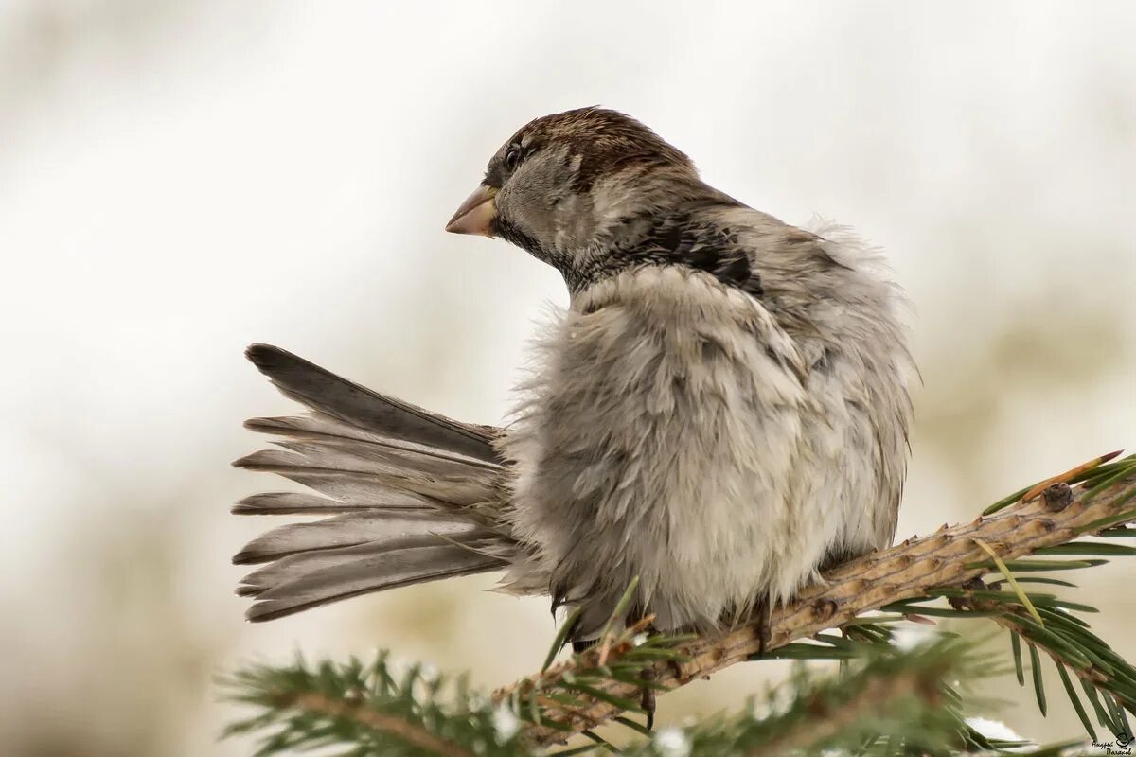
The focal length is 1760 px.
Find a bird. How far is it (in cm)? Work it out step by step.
Pixel: (613, 408)
Opposite edges: (239, 555), (909, 306)
Size in pixels = √((909 − 239)² + (555 − 306)²) = 715 px
Real size ≈ 9.4 cm
Distance = focal length × real size / size in pixels = 1760 × 9.4 / 715 = 23.1 cm
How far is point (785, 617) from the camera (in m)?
0.216
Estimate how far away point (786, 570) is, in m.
0.215
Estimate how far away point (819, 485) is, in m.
0.219
